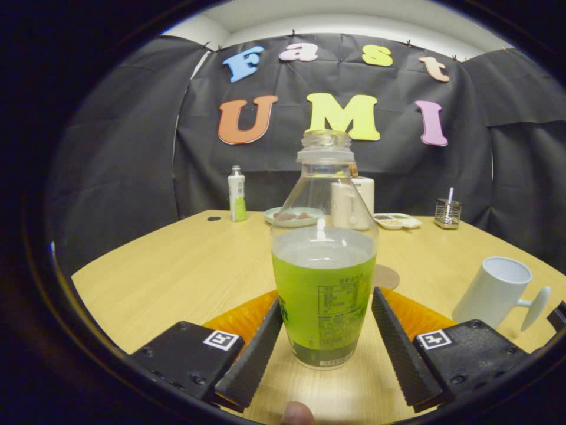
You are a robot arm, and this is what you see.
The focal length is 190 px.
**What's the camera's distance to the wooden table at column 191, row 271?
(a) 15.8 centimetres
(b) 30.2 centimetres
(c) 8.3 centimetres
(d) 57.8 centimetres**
b

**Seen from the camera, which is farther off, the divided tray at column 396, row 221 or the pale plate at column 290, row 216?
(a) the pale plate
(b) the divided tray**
b

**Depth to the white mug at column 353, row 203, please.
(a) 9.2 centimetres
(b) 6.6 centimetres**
a

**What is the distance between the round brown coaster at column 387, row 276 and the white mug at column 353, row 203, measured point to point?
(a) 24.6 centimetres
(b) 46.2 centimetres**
a

